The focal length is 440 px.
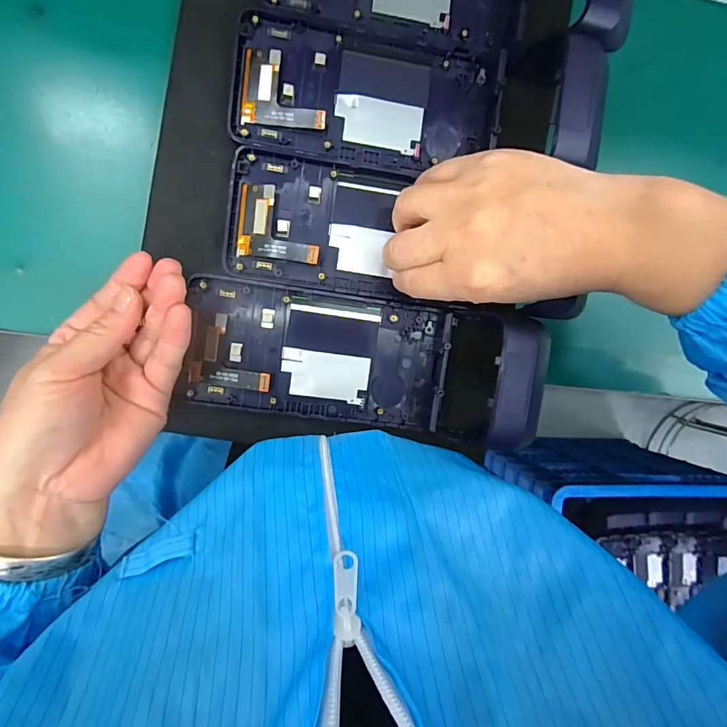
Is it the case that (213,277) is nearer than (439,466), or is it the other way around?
(439,466)

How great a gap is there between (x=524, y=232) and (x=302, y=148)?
0.15 metres

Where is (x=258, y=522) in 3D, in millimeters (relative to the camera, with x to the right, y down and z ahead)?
(-50, 76, 208)

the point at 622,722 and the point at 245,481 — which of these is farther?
the point at 245,481

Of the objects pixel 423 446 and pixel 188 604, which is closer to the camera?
pixel 188 604

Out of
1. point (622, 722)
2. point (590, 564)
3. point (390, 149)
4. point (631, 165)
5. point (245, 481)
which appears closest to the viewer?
point (622, 722)

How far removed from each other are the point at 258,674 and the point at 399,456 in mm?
114

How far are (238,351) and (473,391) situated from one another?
0.506 ft

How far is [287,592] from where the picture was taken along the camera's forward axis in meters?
0.18

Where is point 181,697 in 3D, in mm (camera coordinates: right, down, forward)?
(-68, 125, 163)

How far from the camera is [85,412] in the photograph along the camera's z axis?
0.21m

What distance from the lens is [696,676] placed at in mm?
148

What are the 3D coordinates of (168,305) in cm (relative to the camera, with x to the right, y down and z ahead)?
(-9.9, -2.9, 22.0)

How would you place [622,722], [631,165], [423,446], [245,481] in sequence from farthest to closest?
[631,165]
[423,446]
[245,481]
[622,722]

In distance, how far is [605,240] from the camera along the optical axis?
196 mm

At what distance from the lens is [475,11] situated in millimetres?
278

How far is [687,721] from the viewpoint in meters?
0.14

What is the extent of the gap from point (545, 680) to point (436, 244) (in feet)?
0.62

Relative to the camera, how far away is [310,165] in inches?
10.71

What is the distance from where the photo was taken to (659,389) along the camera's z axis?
33.0cm

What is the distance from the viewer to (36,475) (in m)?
0.20

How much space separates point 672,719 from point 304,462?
172 mm

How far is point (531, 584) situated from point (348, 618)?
84 millimetres
